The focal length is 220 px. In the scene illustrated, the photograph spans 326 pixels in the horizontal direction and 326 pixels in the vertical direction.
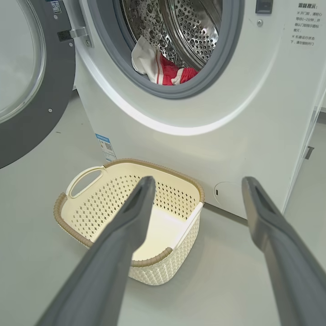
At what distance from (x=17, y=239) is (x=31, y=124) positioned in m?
0.327

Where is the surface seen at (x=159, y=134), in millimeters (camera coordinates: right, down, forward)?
(-7, -70, 547)

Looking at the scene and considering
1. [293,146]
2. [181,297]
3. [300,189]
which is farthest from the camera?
[300,189]

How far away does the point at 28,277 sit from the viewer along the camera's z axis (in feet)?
1.740

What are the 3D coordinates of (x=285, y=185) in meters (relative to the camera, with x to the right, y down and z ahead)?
(0.240, 0.043, 0.414)

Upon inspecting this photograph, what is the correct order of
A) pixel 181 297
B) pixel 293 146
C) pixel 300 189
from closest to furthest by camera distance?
pixel 293 146 < pixel 181 297 < pixel 300 189

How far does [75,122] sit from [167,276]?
0.946 m

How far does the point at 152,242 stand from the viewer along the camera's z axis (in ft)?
1.829

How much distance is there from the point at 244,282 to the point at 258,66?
1.384 feet

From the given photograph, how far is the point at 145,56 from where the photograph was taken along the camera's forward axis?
53.9 centimetres

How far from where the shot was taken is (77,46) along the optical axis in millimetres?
557

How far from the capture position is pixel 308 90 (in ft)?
0.993

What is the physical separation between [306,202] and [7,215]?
0.879 metres

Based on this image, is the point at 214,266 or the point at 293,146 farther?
the point at 214,266

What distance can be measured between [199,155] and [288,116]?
0.210 meters

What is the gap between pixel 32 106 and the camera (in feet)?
1.638

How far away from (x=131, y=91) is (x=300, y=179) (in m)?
0.564

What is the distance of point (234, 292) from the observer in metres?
0.436

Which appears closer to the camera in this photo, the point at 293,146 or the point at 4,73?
the point at 293,146

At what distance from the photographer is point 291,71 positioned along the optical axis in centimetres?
30.4

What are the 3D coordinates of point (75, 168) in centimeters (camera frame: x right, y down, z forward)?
(-31.8, 1.9, 86.5)

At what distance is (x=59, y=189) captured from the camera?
2.538ft

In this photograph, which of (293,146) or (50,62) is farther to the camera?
(50,62)
